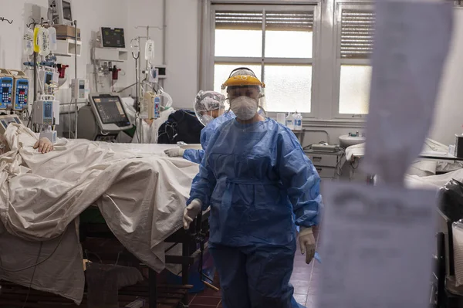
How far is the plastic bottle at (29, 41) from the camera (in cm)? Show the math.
Edge pixels: (28, 28), (28, 55)
True size ≈ 23.5 cm
Size in pixels = 55 - 28 = 27 px
Focal length ≈ 590 px
Depth = focal length × true size / size in pixels = 590 × 23.5 / 27 = 513.5 cm
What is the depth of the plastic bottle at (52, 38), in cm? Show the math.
Edge pixels: (51, 26), (53, 53)
True size ≈ 22.4 cm
Size in pixels = √((53 - 51)² + (53 - 26)²) = 27 px
Depth = focal length × true size / size in pixels = 590 × 22.4 / 27 = 489.5 cm
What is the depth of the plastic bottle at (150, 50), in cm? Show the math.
Edge pixels: (150, 39), (149, 61)
True size ≈ 25.7 cm
Size in pixels = √((150 - 149)² + (61 - 39)²) = 22 px
Depth = focal length × true size / size in pixels = 590 × 25.7 / 22 = 689.2 cm
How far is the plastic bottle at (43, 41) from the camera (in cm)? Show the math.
Edge pixels: (42, 26), (44, 56)
True size ≈ 24.2 cm
Size in pixels = √((44 - 42)² + (56 - 26)²) = 30 px
Depth = focal length × true size / size in pixels = 590 × 24.2 / 30 = 475.9 cm
